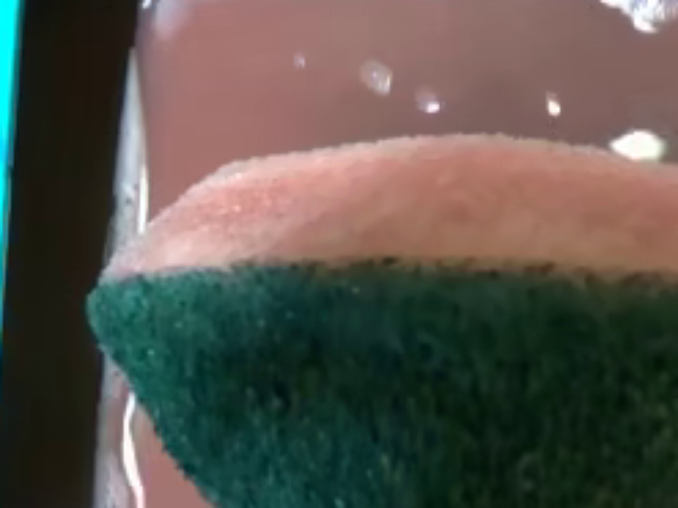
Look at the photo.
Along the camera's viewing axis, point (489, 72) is 0.202m out.
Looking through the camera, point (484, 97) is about 0.202m away.
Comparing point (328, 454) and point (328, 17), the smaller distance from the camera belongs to point (328, 454).
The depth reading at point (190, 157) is 0.209m.
